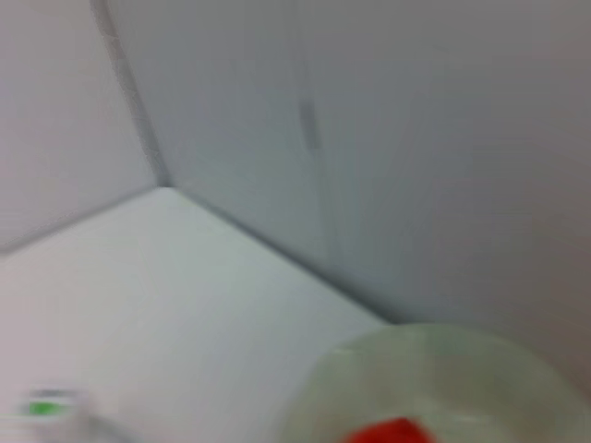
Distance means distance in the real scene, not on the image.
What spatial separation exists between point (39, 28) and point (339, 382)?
582 millimetres

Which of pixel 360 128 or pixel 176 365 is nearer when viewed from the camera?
pixel 360 128

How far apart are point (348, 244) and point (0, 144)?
0.48 metres

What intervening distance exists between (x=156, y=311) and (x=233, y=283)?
90 millimetres

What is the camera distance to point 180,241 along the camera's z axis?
0.74 m

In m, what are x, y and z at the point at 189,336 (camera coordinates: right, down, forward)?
(-0.116, 0.118, 0.583)

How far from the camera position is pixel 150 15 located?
65.1cm

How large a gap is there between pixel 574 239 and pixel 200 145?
48.5 centimetres

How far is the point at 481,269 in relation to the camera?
17.35 inches

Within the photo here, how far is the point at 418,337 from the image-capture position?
1.524 ft

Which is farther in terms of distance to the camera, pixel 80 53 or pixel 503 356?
pixel 80 53

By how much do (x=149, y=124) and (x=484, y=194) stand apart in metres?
0.56

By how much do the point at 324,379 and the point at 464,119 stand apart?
22.3 centimetres

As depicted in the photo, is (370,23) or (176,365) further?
(176,365)

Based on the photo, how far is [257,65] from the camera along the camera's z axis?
0.54 m

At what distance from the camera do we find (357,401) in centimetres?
45.0

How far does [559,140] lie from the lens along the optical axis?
337mm

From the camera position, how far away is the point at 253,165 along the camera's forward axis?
2.104 ft

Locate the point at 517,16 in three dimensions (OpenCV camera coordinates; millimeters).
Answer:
(122, -117, 319)

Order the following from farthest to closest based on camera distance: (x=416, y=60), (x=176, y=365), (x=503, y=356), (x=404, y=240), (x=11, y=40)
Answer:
(x=11, y=40)
(x=176, y=365)
(x=404, y=240)
(x=503, y=356)
(x=416, y=60)

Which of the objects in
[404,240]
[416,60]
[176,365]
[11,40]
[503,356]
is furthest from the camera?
[11,40]

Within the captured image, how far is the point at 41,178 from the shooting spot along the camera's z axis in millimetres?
778

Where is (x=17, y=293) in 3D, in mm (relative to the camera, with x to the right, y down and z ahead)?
(-349, 87, 693)
